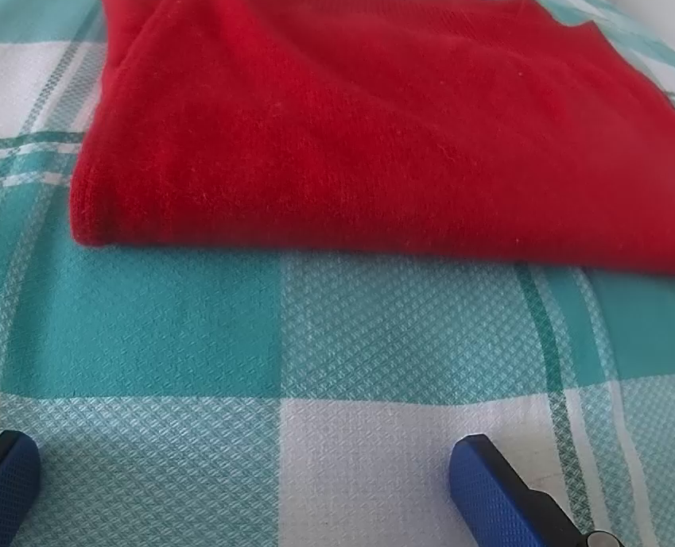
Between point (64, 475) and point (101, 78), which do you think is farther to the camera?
point (101, 78)

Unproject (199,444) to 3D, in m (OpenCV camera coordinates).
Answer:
(-0.027, 0.035, 0.093)

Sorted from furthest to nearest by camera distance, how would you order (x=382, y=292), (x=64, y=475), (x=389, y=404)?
(x=382, y=292), (x=389, y=404), (x=64, y=475)

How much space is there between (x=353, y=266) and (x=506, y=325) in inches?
1.82

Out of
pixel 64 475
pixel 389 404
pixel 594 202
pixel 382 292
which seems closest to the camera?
pixel 64 475

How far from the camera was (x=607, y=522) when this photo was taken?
98 mm

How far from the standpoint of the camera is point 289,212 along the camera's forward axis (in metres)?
0.126

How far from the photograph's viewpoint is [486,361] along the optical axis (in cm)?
12.3

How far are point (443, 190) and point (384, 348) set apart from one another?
0.051m

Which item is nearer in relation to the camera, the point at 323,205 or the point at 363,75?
the point at 323,205

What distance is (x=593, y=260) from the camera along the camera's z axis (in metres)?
0.153

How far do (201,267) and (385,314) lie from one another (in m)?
0.049

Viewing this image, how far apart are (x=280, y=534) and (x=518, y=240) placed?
106 millimetres

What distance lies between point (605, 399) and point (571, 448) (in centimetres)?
2.2

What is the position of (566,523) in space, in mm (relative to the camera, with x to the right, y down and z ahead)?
(43, 42, 72)

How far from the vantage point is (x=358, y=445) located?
101mm

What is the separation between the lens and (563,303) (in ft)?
0.467

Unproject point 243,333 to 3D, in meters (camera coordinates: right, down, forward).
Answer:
(-0.022, 0.014, 0.113)

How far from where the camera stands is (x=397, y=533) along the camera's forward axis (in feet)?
0.293

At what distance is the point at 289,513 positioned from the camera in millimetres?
88

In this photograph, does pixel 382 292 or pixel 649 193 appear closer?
pixel 382 292

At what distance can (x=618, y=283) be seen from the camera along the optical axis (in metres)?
0.156

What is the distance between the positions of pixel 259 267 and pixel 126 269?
0.035 metres
